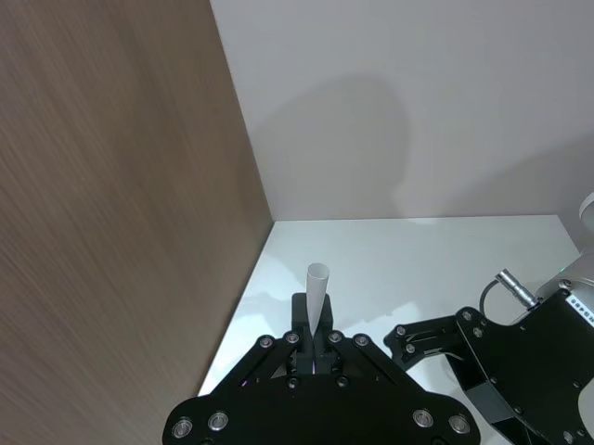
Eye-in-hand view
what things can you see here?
black gripper, white tapered object, white table, wood-grain panel, pale wall, another robot arm
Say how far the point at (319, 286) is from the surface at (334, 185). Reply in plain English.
Best guess: 52.3 centimetres.
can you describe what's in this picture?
a black robot gripper holds a slim white tapered object over a white table, with a wood-grain panel on the left and part of another robot arm on the right.
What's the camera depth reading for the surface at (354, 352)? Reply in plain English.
Somewhere near 14.1 centimetres.
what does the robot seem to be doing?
it seems to be holding a slim white object upright in its gripper, though the wider task isn't clear.
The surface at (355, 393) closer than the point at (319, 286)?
yes
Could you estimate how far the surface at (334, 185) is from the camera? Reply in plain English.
Its depth is about 66.8 centimetres.
